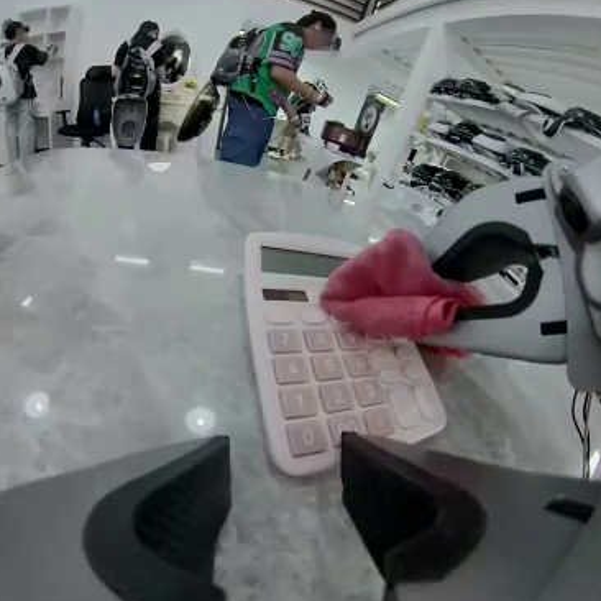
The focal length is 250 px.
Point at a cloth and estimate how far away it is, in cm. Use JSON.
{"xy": [389, 296], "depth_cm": 13.2}
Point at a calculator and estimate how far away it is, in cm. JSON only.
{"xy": [325, 378], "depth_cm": 12.7}
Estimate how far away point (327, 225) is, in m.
0.351
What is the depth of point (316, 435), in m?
0.107
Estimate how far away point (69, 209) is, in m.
0.208
